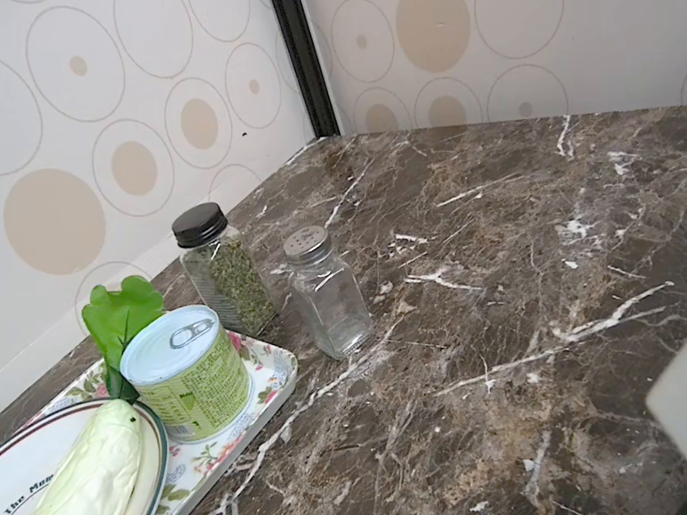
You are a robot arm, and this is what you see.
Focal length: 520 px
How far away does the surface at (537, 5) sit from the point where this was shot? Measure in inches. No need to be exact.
25 inches.
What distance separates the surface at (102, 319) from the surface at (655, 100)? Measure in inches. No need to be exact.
24 inches.
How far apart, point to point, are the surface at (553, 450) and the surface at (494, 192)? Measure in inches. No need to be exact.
11 inches.
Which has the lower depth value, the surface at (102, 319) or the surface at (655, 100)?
The surface at (102, 319).
